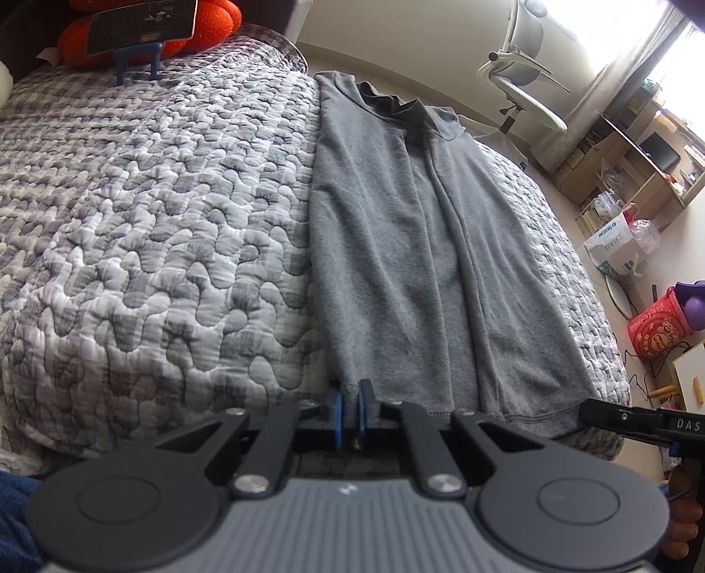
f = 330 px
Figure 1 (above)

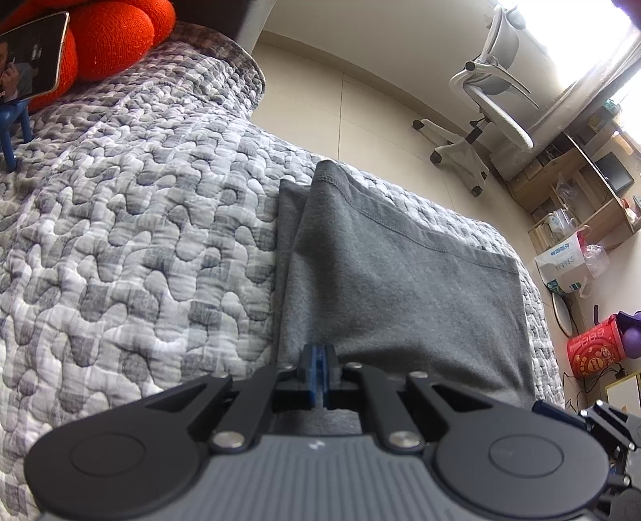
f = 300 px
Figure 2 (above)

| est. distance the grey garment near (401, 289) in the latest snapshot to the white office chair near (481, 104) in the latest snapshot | 1.499 m |
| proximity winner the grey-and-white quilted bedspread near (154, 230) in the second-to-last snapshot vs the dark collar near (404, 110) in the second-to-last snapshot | the grey-and-white quilted bedspread |
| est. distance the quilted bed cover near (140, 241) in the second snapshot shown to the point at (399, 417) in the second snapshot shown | 0.168 m |
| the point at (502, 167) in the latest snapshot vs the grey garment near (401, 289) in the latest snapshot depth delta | 1.597 m |
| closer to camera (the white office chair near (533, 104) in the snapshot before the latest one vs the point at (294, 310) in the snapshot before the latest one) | the point at (294, 310) in the snapshot before the latest one |
